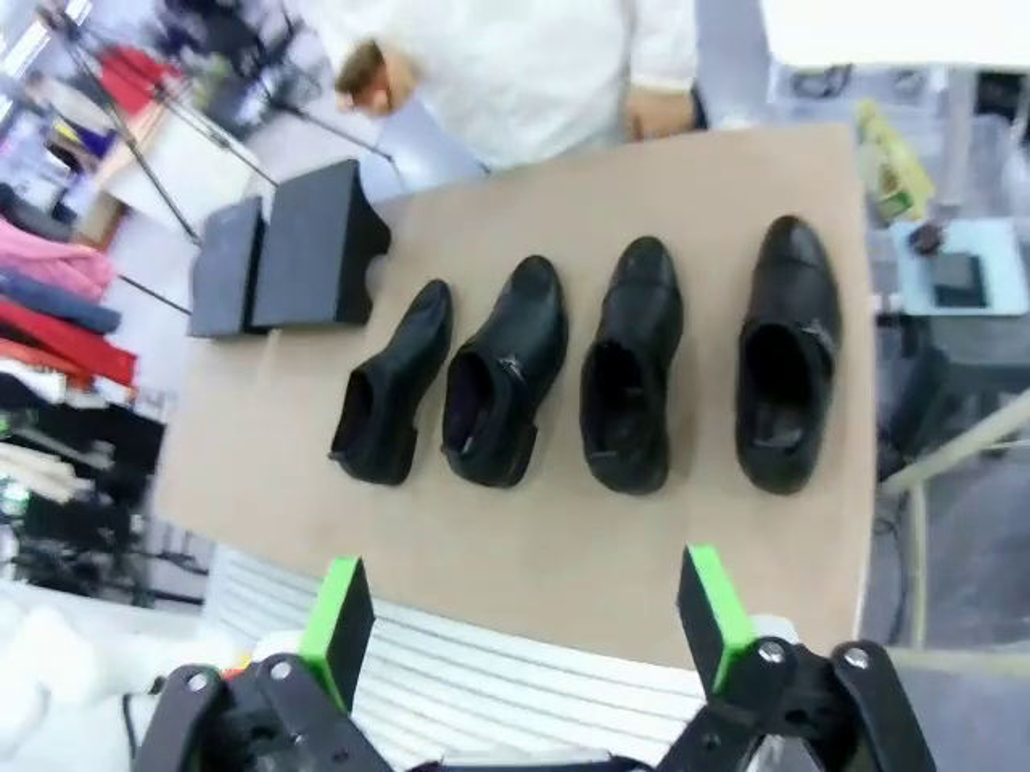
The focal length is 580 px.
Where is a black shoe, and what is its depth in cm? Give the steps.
Location: (502, 373)
Edge pixels: (457, 352), (550, 384)
Size in pixels = sqrt((550 - 457)^2 + (384 - 352)^2) = 98 px
Physical size ≈ 10.3 cm
Distance = focal length * physical size / size in pixels = 580 * 10.3 / 98 = 61.0 cm
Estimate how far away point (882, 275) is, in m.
1.106
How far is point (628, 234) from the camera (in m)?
0.649
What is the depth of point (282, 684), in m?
0.088
